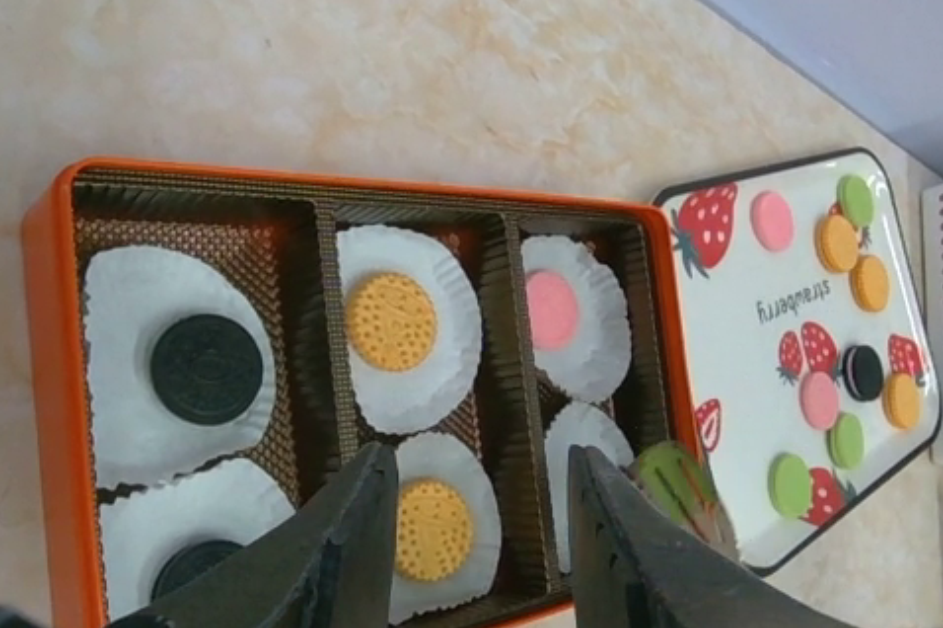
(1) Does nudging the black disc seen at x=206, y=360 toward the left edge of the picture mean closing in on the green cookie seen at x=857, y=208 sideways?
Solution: No
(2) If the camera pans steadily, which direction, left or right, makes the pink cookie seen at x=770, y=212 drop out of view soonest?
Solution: Left
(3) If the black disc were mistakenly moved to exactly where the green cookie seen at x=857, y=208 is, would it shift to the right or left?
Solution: Right
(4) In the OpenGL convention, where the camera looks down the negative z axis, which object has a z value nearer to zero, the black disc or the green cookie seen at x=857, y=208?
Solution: The black disc
